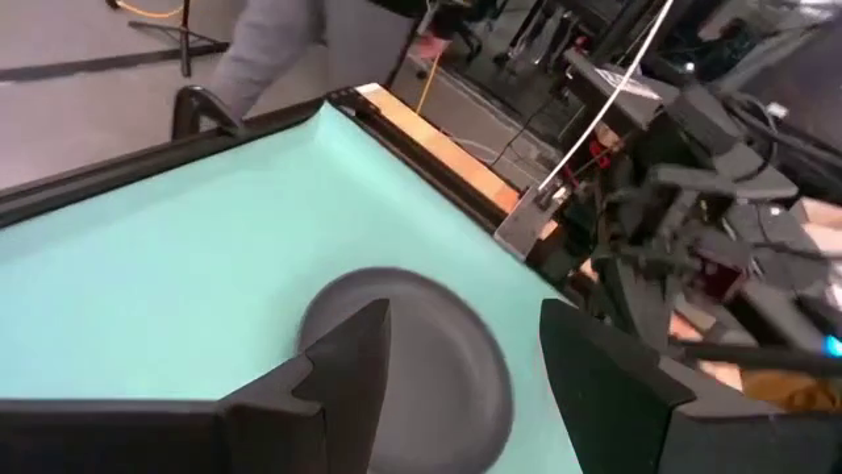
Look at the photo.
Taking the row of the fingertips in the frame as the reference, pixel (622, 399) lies below it.
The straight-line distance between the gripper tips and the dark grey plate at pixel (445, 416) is 271 millimetres.
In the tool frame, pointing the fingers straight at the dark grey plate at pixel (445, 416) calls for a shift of 6 millimetres right and 199 millimetres down.
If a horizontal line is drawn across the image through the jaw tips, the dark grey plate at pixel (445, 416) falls below it.
